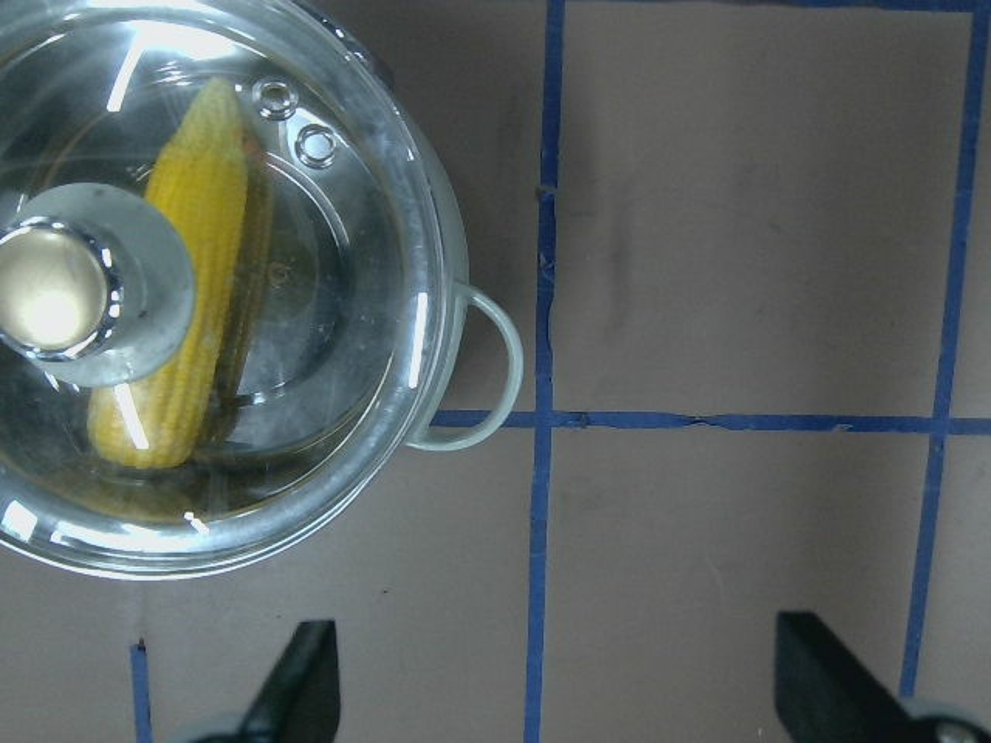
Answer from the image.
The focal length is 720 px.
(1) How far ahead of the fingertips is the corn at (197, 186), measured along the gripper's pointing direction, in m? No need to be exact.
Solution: 0.18m
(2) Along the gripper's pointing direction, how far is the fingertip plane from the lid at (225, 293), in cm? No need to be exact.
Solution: 19cm
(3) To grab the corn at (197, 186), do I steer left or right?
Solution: Left
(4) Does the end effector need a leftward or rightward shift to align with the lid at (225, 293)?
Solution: Left
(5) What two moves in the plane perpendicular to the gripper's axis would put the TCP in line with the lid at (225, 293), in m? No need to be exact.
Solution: 0.14m to the left, 0.07m up
